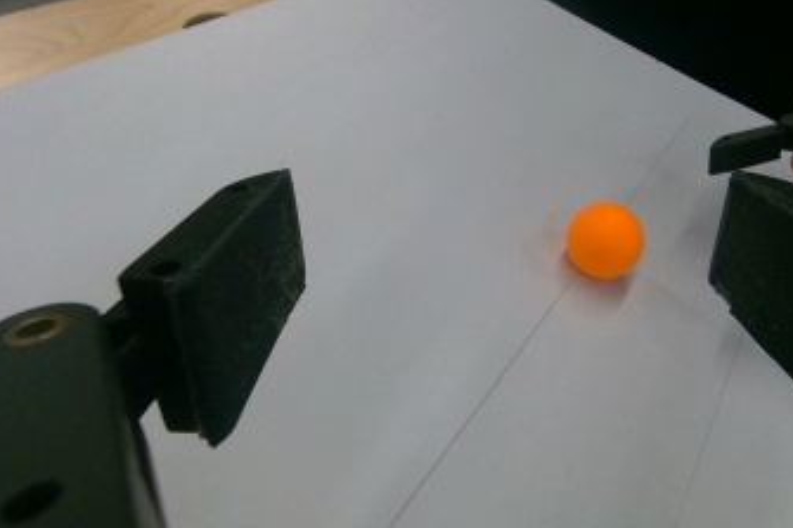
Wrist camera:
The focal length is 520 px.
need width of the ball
0.039m
